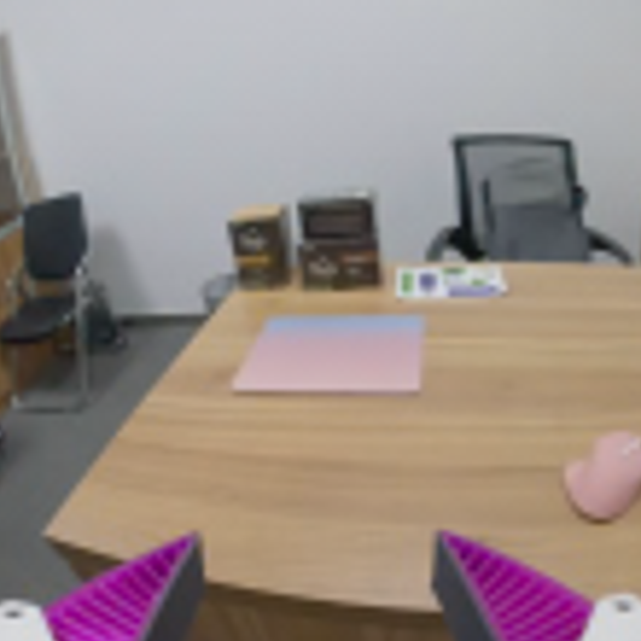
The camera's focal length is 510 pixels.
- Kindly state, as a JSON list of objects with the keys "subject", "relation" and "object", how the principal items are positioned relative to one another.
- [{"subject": "pink and blue flat rectangle", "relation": "on", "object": "wooden desk"}, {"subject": "dark boxes", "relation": "on", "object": "wooden desk"}, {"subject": "white printed sheet", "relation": "next to", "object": "dark boxes"}, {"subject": "pink rounded object", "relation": "on", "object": "wooden desk"}]
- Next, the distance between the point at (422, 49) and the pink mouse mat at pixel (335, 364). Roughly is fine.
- Roughly 5 ft
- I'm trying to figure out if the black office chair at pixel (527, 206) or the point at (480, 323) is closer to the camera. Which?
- The point at (480, 323)
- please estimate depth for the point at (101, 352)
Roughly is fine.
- Roughly 8 ft
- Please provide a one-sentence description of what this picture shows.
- The picture shows a wooden desk in an office, with several items on top, chairs nearby, and two magenta gripper fingers in the foreground.
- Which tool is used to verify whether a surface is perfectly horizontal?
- A spirit level.
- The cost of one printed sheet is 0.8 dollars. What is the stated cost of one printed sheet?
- The stated cost of one printed sheet is 0.8 dollars.
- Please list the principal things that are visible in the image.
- Desk, chairs, dark boxes, printed sheet, pink and blue flat rectangle, pink rounded object, gripper fingers.
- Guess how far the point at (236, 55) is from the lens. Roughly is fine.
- Roughly 6 ft
